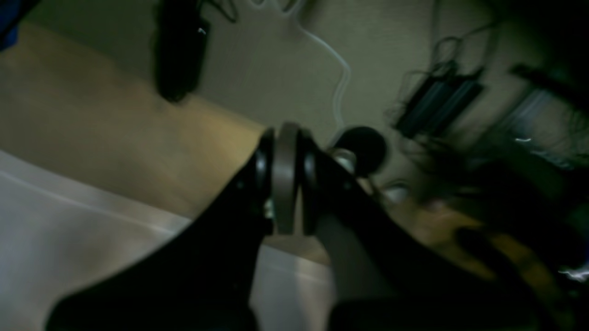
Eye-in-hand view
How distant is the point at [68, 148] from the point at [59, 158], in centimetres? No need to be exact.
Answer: 3
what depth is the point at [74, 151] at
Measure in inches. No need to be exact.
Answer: 18
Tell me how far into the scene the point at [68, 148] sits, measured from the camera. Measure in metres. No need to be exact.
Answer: 0.46
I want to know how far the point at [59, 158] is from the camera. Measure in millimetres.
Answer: 471
